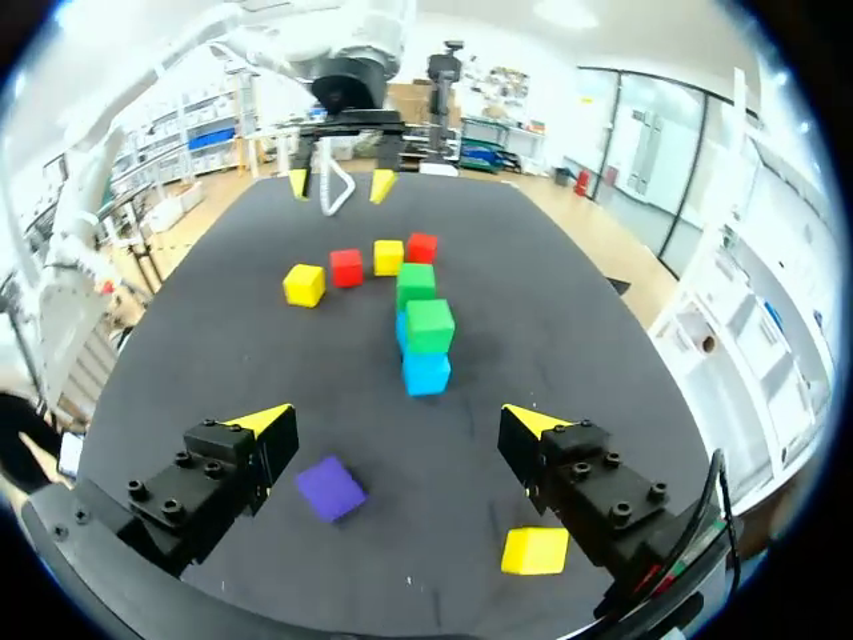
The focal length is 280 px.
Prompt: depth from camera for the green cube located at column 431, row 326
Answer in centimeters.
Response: 19.2 centimeters

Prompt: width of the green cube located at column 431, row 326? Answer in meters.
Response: 0.033 meters

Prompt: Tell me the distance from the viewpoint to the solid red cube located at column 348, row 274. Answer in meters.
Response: 0.298 meters

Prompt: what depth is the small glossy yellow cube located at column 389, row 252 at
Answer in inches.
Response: 12.3 inches

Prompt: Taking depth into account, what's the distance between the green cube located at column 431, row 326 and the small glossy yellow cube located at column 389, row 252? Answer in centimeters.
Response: 14.7 centimeters

